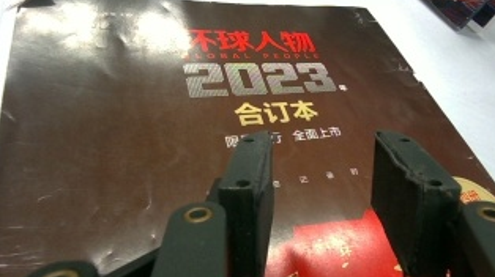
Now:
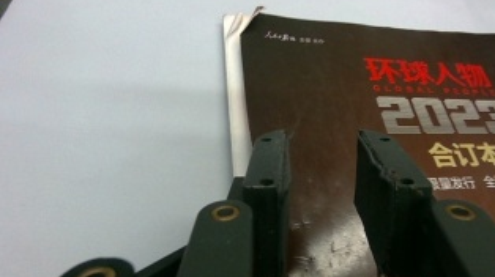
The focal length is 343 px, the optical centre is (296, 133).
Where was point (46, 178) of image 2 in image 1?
out of view
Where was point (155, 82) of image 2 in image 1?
out of view
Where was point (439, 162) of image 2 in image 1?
[244, 121]
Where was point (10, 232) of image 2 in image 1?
out of view
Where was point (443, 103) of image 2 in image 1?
[260, 67]
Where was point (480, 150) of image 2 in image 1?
[293, 107]
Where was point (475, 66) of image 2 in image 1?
[301, 34]
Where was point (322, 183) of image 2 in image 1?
[96, 149]
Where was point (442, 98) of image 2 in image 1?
[259, 62]
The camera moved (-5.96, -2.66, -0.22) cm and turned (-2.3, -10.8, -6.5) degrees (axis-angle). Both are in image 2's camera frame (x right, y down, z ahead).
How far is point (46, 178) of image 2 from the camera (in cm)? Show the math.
Same point in image 1: out of view, so can't triangulate
Depth by eye ≈ 12.3 cm
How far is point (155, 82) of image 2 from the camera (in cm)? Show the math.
Same point in image 1: out of view, so can't triangulate
Depth by eye ≈ 15.7 cm
